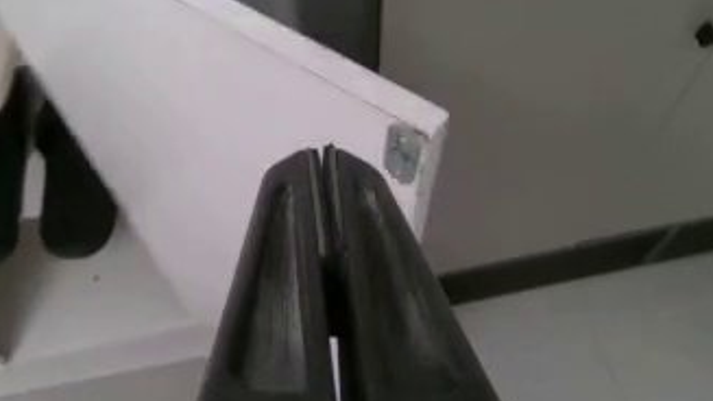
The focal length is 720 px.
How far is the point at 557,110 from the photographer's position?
0.639 meters

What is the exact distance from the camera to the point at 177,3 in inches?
10.02

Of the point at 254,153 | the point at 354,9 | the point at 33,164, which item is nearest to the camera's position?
the point at 254,153

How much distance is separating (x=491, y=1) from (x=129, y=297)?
655mm

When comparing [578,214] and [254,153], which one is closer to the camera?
[254,153]

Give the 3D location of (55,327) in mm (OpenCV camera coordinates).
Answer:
(-407, 172, 921)

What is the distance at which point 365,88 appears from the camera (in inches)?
9.18

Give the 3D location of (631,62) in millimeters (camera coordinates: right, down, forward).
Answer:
(216, -111, 603)

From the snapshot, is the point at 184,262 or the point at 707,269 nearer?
the point at 184,262

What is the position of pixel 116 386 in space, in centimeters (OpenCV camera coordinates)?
(-36.6, 28.4, 104.6)

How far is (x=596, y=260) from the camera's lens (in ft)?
3.466

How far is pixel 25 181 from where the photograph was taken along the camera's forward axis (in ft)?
2.437

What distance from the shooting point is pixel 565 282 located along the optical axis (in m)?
1.125

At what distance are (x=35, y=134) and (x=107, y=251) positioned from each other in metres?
0.247

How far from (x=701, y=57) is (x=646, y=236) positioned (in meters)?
0.437

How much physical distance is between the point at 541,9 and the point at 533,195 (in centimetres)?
30.6

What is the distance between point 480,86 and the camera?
575mm

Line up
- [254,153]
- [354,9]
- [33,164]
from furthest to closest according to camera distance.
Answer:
1. [33,164]
2. [354,9]
3. [254,153]

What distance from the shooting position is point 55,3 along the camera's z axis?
32.9 centimetres

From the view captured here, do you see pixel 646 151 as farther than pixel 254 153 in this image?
Yes

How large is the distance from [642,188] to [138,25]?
0.695 metres

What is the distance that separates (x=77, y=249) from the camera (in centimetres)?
70.9

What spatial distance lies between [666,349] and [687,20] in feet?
2.166
